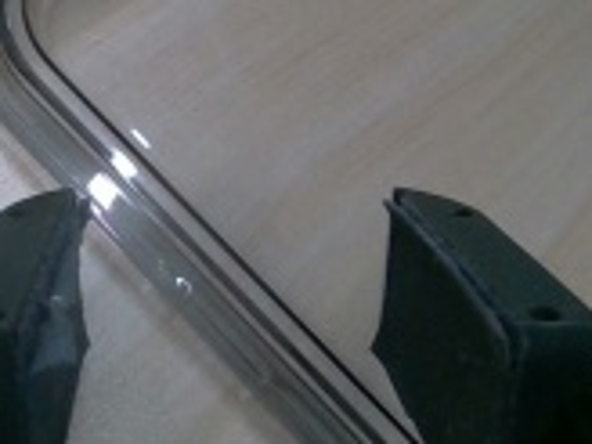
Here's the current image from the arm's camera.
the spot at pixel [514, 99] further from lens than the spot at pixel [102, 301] Yes.
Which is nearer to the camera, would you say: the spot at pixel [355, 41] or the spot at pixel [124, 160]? The spot at pixel [124, 160].
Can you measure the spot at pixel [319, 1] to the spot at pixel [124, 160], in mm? About 58 mm.
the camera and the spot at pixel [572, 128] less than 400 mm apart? Yes.
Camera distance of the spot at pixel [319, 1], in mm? About 162 mm.
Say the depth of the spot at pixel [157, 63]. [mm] About 140 mm.
